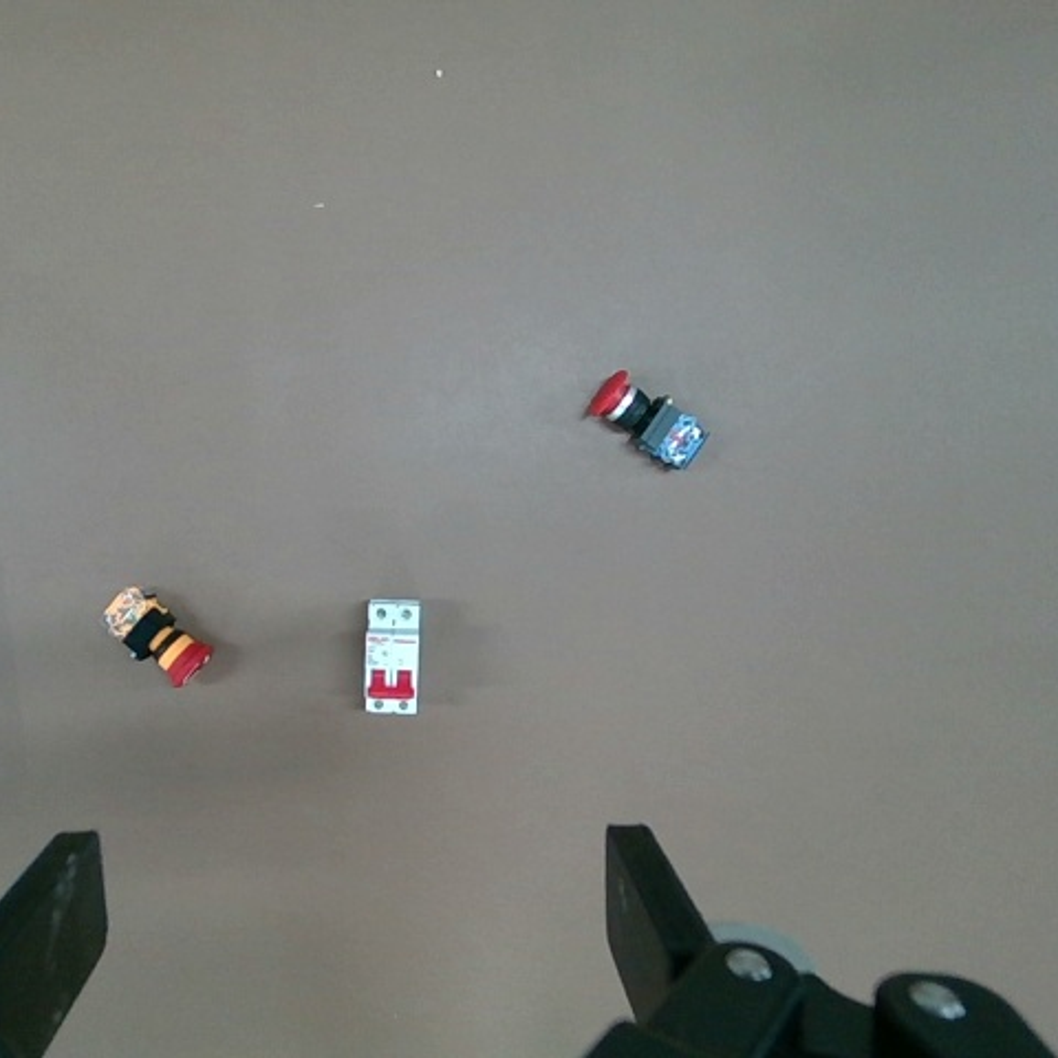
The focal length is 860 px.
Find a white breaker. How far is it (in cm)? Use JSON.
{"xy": [395, 655], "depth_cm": 57.1}
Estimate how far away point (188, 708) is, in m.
0.640
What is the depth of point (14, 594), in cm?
63.7
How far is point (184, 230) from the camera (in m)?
0.619
